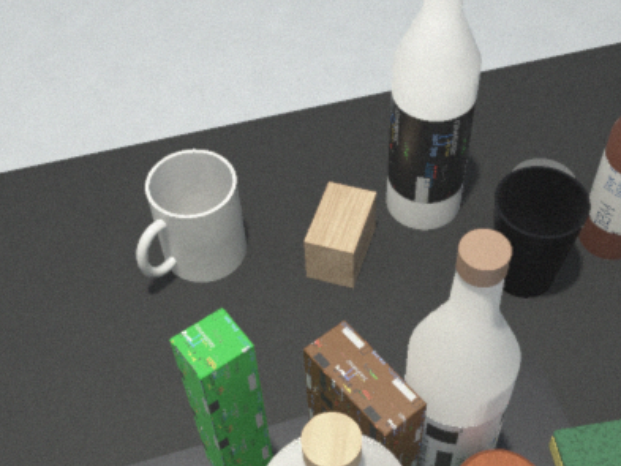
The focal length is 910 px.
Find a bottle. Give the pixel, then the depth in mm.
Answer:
[463,367], 572 mm

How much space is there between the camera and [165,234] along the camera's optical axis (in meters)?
0.843

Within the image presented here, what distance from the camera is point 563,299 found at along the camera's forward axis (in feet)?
2.811

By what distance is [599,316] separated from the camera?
0.843 metres

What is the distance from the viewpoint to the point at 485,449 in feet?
2.159

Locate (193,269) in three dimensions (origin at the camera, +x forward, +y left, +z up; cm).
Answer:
(86.9, 11.2, -3.5)

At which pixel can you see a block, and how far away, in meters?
(340, 234), 0.844 meters

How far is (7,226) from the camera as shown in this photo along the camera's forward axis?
938 mm

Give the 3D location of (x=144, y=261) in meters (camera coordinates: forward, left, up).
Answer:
(0.827, 0.151, -0.026)

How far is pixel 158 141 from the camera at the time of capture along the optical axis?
1.006m

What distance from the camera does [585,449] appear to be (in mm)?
730

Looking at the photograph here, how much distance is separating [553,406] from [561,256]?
13.4cm

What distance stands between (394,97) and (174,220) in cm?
22.4

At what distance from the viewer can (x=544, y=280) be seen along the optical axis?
0.833m
